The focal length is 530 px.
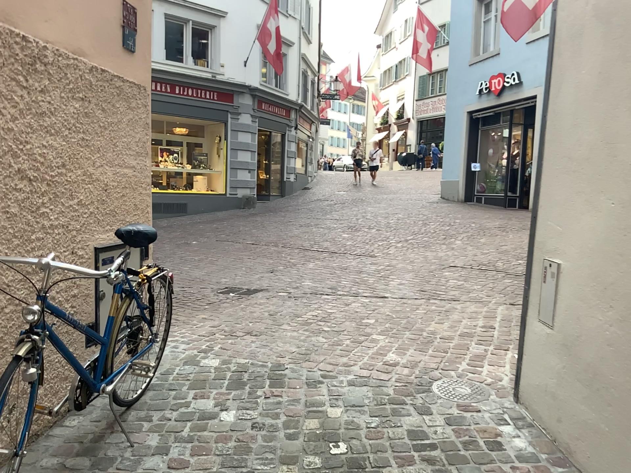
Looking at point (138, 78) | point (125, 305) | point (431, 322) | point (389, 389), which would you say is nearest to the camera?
point (125, 305)

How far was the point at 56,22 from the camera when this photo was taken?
2.37 metres

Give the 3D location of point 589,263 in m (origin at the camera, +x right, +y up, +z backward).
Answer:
(1.13, -0.11, -2.14)

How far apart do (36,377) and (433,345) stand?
99.7 inches

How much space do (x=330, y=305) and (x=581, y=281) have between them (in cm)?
260

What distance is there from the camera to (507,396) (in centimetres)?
275

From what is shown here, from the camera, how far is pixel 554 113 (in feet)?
8.13

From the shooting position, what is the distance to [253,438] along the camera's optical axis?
235 centimetres

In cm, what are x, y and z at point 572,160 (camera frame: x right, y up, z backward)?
(115, 34, -232)

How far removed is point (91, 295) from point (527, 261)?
2195mm

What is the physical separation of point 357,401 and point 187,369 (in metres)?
1.05

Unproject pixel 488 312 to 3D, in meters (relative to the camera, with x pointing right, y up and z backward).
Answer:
(1.46, -0.63, -4.34)

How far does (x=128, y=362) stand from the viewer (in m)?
2.50

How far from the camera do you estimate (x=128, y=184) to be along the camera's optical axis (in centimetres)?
309

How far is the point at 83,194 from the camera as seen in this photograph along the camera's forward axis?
262cm

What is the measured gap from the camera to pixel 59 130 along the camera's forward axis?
240 cm

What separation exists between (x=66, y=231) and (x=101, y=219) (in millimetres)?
313

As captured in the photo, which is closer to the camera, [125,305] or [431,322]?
[125,305]

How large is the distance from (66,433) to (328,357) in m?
1.55

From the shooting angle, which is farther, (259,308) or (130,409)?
(259,308)

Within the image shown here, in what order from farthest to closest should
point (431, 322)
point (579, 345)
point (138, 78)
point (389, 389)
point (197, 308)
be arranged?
point (197, 308) → point (431, 322) → point (138, 78) → point (389, 389) → point (579, 345)

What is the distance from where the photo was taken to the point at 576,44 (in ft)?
7.69
